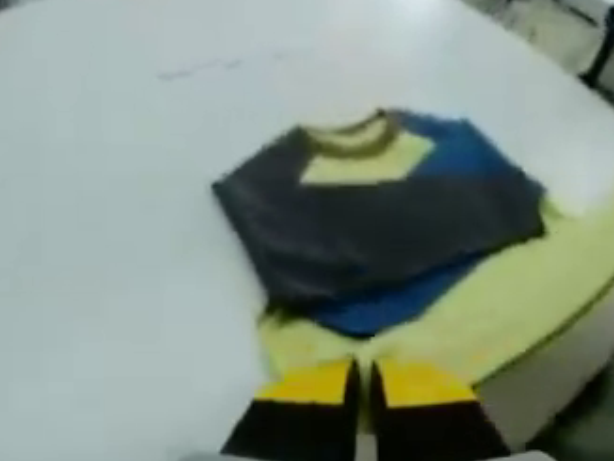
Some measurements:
Camera-to-T-shirt near (373, 211) range, in inches? Number only. 14.5
distance from camera to the point at (183, 439), in inches? Number only. 9.5
How far are the point at (349, 373) and the T-shirt near (373, 211) from each other, in inches? Number only. 10.6
the depth at the point at (328, 19), in inches? Number only. 25.9
Camera distance of the point at (490, 215), in inches? Number only. 14.8
the depth at the point at (302, 204), in inches? Number only. 14.4
Determine whether the point at (193, 85) is positioned at a distance of less than 45 inches from the camera. Yes.
